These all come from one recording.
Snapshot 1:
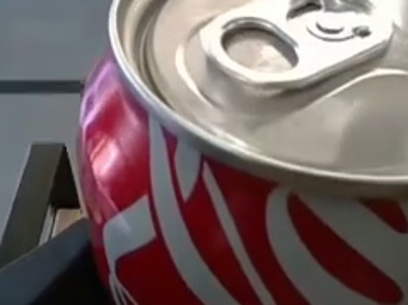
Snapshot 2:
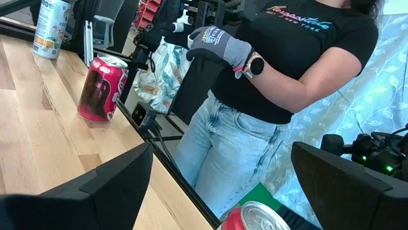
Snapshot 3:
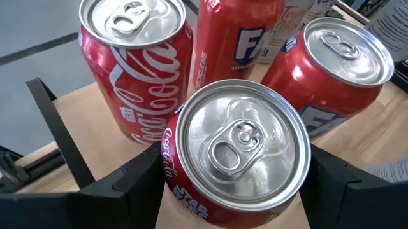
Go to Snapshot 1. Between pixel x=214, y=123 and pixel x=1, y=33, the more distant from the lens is pixel x=1, y=33.
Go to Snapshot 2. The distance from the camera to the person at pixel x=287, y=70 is 533 millimeters.
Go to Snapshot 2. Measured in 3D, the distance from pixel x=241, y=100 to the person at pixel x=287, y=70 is 149 millimeters.
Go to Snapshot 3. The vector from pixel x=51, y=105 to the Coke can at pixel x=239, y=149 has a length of 172 millimeters.
